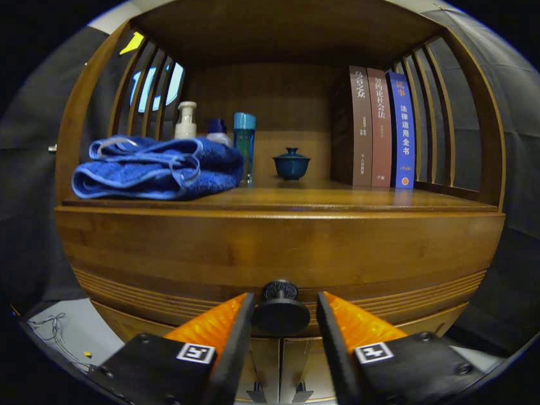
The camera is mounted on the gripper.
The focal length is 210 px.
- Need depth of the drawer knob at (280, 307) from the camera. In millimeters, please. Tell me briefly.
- 117 millimetres from the camera.
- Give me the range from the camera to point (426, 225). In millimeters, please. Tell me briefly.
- I'd say 142 millimetres.
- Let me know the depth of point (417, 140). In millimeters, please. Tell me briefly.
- About 306 millimetres from the camera.
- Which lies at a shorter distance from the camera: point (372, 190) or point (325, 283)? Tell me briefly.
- Point (325, 283) is nearer.
